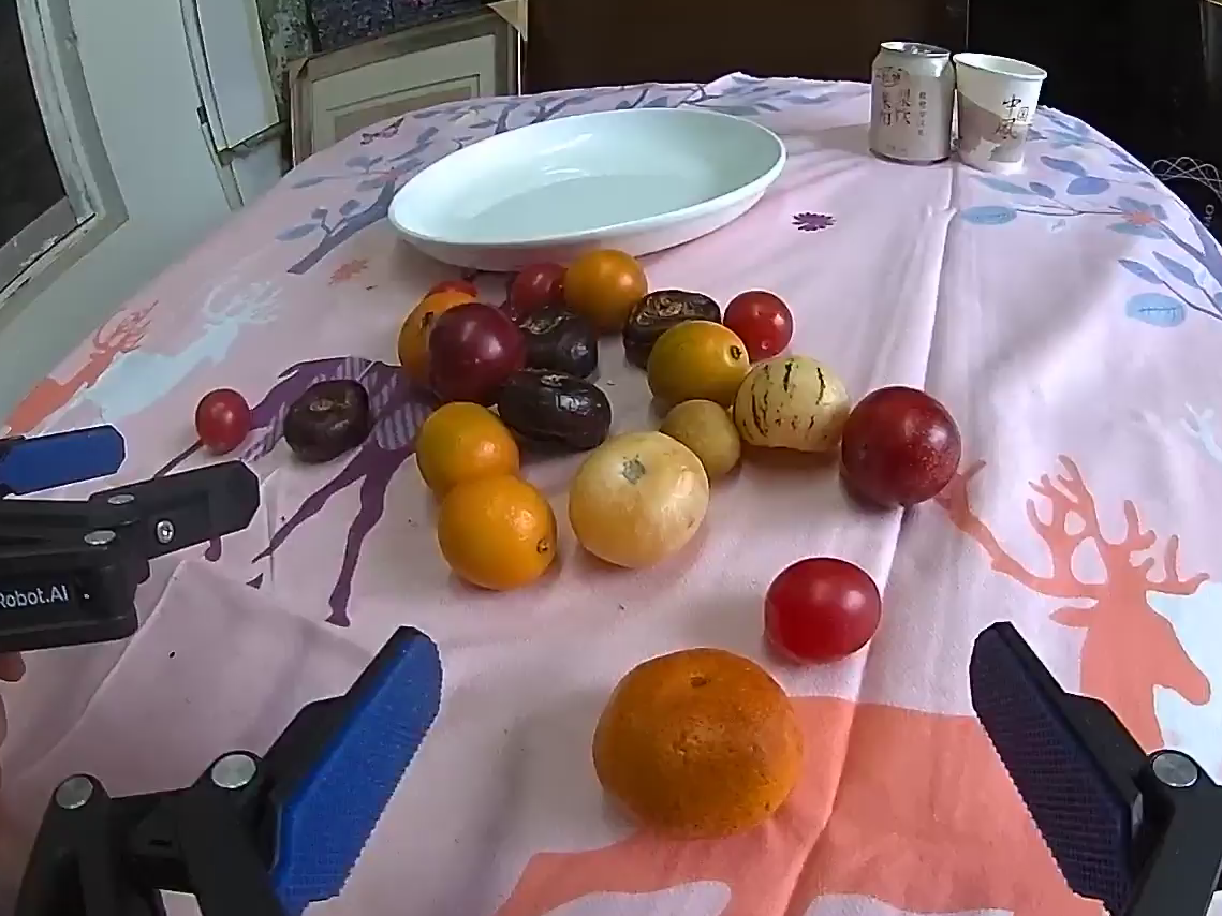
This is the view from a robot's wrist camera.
Input: Reading the image line by line, starting at the top like a page of text, which of the big mandarin at column 701, row 748 or the red tomato at column 820, row 607 comes later?
(A) the big mandarin
(B) the red tomato
Output: (A) the big mandarin
Input: In a coordinate system for this image where y increases upward, would the red tomato at column 820, row 607 get a lower y value than the big mandarin at column 701, row 748?
(A) yes
(B) no
Output: (B) no
